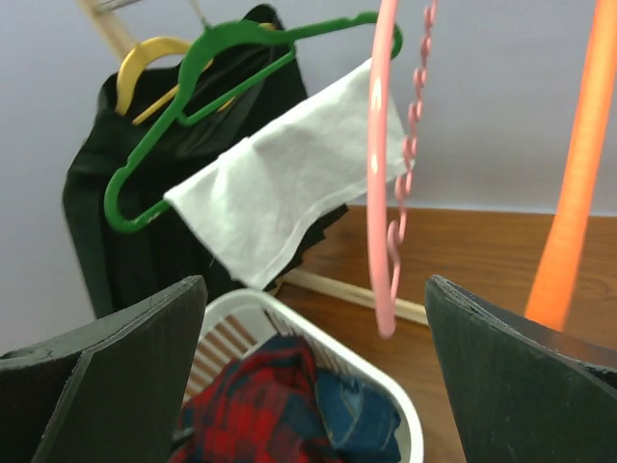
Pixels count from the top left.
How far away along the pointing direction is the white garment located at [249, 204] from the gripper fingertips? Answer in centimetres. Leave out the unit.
25.2

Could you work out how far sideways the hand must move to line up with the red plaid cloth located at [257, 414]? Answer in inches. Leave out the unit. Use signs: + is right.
-2.7

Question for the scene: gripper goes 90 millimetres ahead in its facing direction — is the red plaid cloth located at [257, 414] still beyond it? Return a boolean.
False

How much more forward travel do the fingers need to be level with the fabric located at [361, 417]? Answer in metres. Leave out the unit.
0.029

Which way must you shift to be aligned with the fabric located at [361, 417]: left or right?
right

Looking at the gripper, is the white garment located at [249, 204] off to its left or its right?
left

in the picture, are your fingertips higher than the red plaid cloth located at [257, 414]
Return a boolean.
True

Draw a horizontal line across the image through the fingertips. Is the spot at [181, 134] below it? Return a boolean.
False

